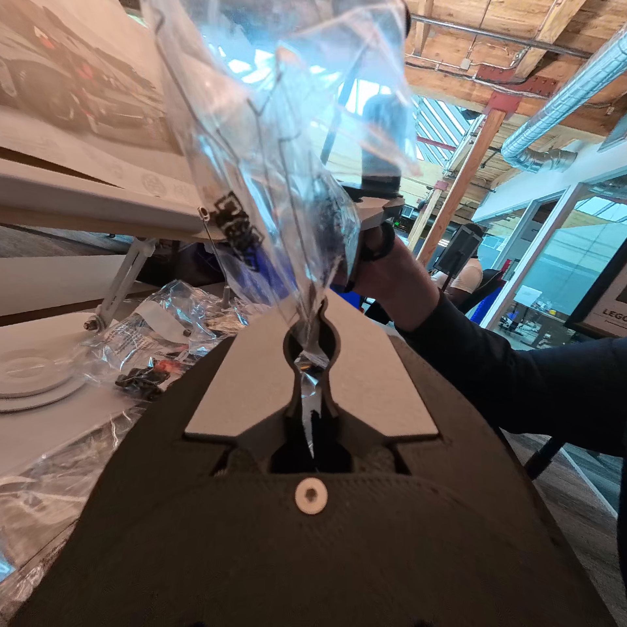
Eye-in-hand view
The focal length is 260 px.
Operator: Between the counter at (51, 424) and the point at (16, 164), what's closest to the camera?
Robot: the point at (16, 164)
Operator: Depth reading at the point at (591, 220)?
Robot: 3.68 meters
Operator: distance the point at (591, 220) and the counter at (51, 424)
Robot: 5.55 meters
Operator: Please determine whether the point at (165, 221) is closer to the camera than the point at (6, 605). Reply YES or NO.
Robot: NO
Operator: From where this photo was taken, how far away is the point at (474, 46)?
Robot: 3.13 meters
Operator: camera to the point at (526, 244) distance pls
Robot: 4.39 meters
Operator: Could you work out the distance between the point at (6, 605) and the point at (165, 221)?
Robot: 0.23 meters
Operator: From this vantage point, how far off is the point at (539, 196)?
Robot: 3.92 meters
